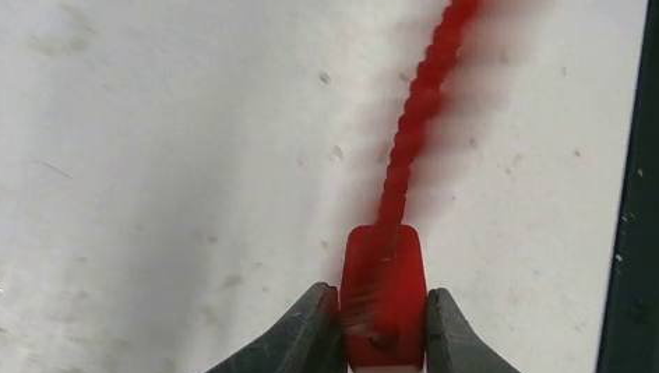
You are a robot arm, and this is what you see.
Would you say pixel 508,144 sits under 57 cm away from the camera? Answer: yes
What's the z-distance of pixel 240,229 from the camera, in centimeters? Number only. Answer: 27.5
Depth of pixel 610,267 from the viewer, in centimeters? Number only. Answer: 34.0
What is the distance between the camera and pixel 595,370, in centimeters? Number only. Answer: 32.4
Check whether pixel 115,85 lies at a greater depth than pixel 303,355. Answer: yes
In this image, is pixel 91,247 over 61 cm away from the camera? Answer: no
